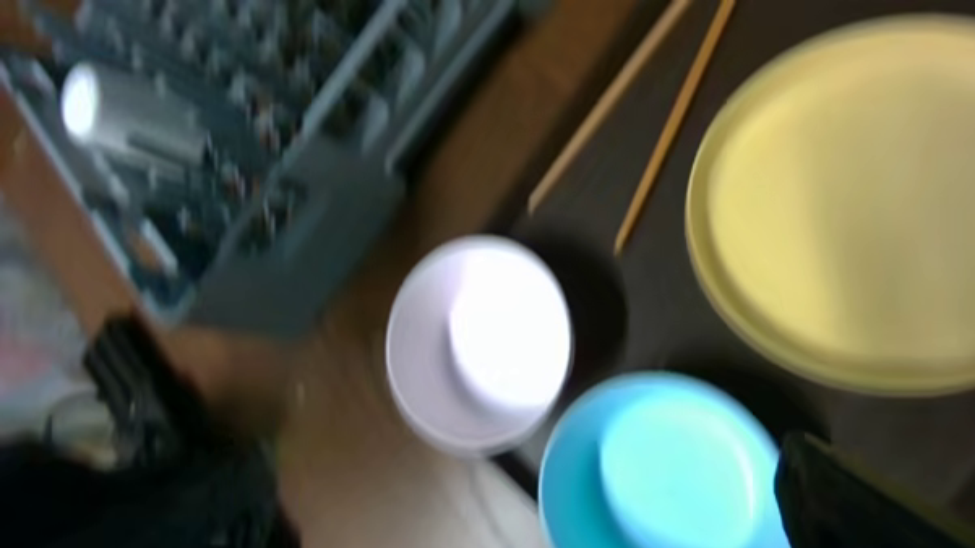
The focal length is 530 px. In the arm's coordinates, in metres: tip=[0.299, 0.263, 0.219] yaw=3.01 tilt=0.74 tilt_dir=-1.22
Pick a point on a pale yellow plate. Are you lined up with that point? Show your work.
Pale yellow plate: at (863, 208)
Spot straight below the gripper: (671, 429)
Offset right in the image ≈ 0.105 m
Offset up in the image ≈ 0.115 m
Image right, in the arm's axes = (cos(yaw), sin(yaw)) = (cos(3.01), sin(3.01)) = (-0.991, 0.131)
Image up, in the arm's axes = (-sin(yaw), cos(yaw)) = (-0.131, -0.991)
Move = offset right × image right + offset up × image up = 0.105 × (-0.991, 0.131) + 0.115 × (-0.131, -0.991) = (-0.119, -0.100) m
Goal = tip + move = (0.299, 0.263) + (-0.119, -0.100) = (0.180, 0.163) m
Length of the move = √((-0.119)² + (-0.100)²) = 0.155 m
Lined up (within 0.02 m)? 0.155 ≥ 0.02, so no
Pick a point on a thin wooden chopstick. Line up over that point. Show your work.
Thin wooden chopstick: at (690, 86)
Spot straight below the gripper: (671, 429)
Offset right in the image ≈ 0.023 m
Offset up in the image ≈ 0.204 m
Image right, in the arm's axes = (cos(yaw), sin(yaw)) = (cos(3.01), sin(3.01)) = (-0.991, 0.131)
Image up, in the arm's axes = (-sin(yaw), cos(yaw)) = (-0.131, -0.991)
Move = offset right × image right + offset up × image up = 0.023 × (-0.991, 0.131) + 0.204 × (-0.131, -0.991) = (-0.050, -0.199) m
Goal = tip + move = (0.299, 0.263) + (-0.050, -0.199) = (0.249, 0.064) m
Length of the move = √((-0.050)² + (-0.199)²) = 0.205 m
Already lined up (within 0.02 m)? 0.205 ≥ 0.02, so no
